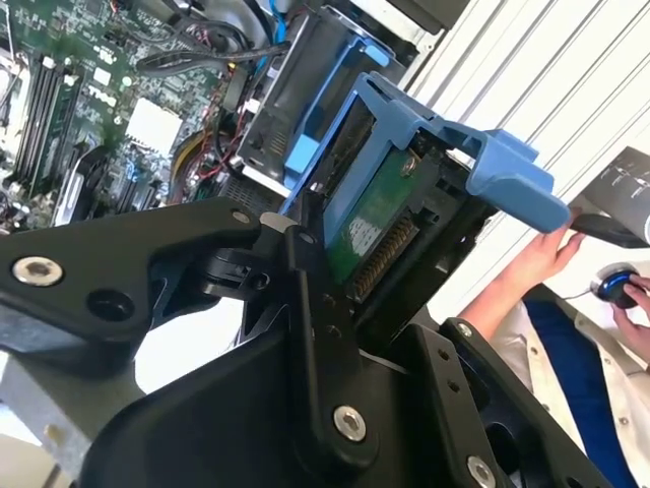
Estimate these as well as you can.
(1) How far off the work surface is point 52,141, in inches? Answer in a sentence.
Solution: Relative to the work surface, the height of point 52,141 is 1.7 in.
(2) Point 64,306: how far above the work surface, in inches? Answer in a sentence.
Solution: Point 64,306 is 15.1 in above the work surface.
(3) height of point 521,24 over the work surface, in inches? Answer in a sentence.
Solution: Relative to the work surface, the height of point 521,24 is 0.0 in.
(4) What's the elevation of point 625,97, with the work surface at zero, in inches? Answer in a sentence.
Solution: Relative to the work surface, the height of point 625,97 is 0.0 in.
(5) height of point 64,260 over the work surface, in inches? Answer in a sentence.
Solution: Relative to the work surface, the height of point 64,260 is 14.7 in.
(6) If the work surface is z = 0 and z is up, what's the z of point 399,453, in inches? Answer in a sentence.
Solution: Relative to the work surface, the height of point 399,453 is 15.2 in.
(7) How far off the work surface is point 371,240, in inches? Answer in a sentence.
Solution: Point 371,240 is 13.3 in above the work surface.
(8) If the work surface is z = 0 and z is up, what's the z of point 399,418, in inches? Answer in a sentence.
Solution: Point 399,418 is 14.9 in above the work surface.
